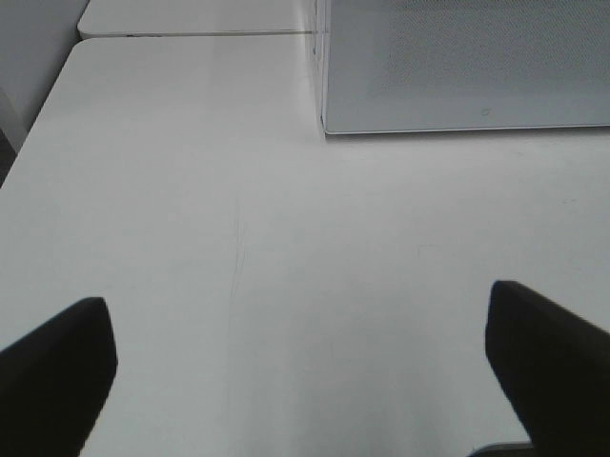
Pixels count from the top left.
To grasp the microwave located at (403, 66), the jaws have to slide right.
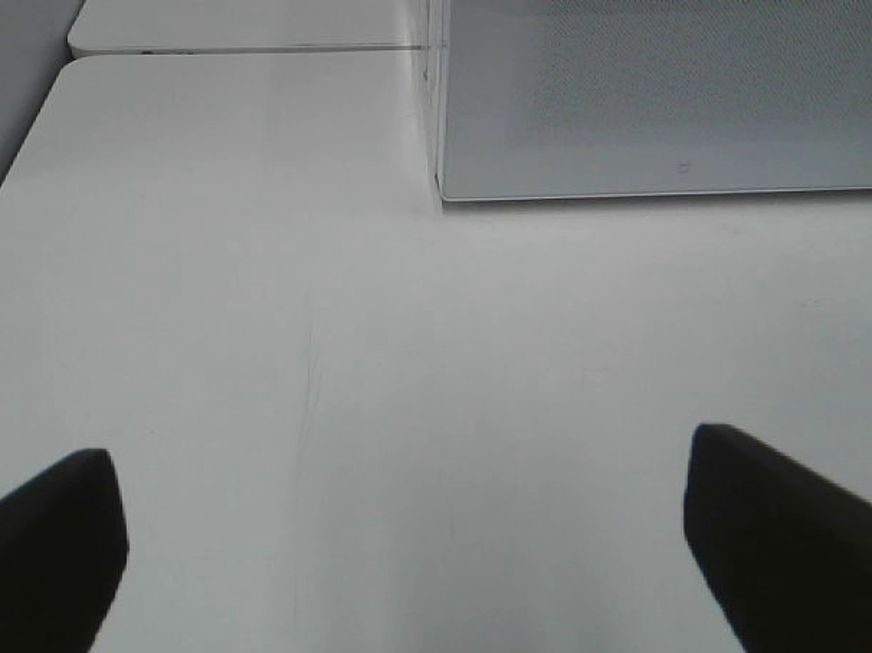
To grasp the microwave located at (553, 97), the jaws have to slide right.
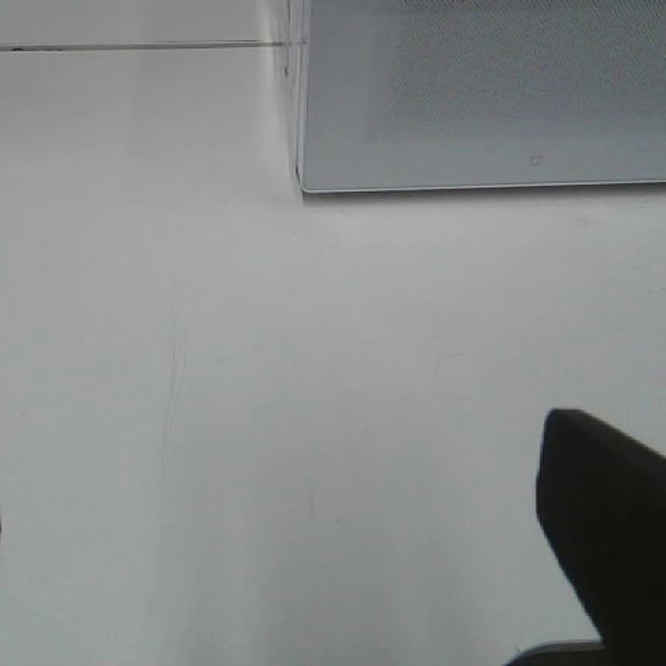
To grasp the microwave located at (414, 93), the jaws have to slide right.
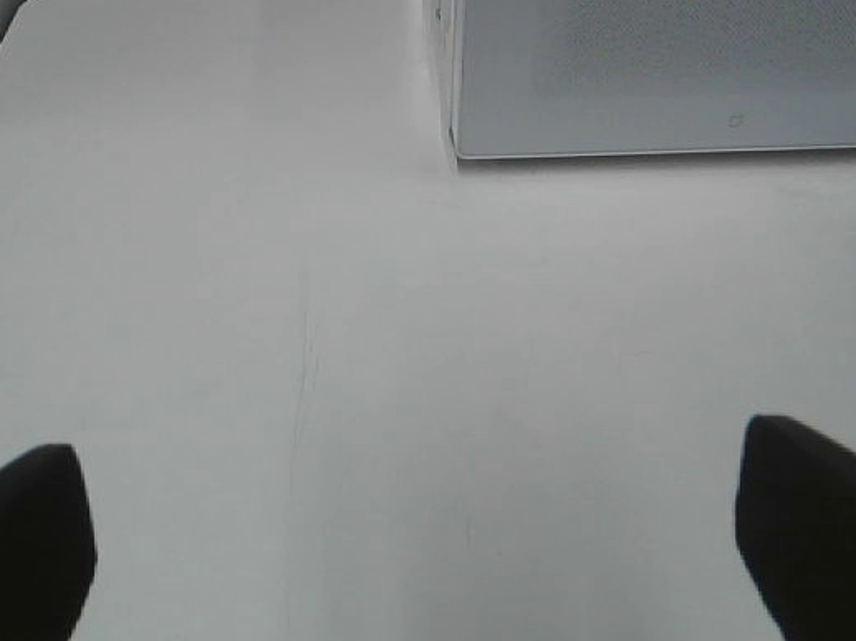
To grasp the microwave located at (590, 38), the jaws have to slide right.
